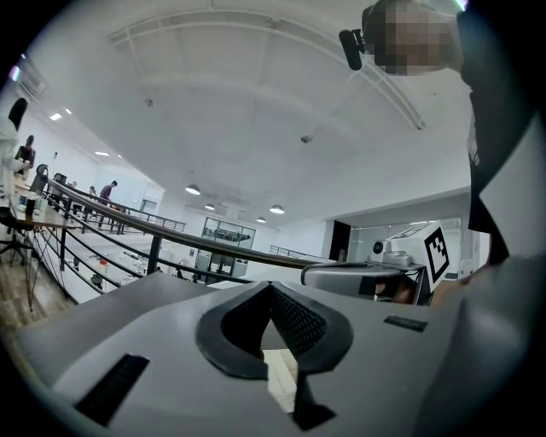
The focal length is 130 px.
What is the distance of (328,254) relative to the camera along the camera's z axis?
4.008 metres

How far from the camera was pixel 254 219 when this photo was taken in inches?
266.83

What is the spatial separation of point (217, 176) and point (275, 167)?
8.905 ft

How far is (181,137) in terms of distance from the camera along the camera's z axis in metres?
3.237

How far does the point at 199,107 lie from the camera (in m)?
2.235

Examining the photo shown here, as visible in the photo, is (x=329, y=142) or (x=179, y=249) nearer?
(x=329, y=142)

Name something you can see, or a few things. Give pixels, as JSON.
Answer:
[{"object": "pale container", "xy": [280, 375]}]

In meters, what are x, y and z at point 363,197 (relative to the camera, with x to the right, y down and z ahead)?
(2.132, -0.518, 2.571)

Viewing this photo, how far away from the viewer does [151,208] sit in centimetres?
420.7

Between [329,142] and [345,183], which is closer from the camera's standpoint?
[329,142]

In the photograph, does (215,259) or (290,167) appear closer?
(290,167)

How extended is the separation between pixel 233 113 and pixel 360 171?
331.7cm

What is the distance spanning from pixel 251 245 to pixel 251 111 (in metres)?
5.648

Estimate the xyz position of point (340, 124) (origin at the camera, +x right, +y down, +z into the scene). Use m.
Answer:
(1.440, -1.960, 2.080)

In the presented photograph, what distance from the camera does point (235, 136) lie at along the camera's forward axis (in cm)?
310.0

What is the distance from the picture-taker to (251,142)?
10.722ft

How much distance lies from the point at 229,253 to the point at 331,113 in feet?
9.589

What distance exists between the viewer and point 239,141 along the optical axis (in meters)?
3.277
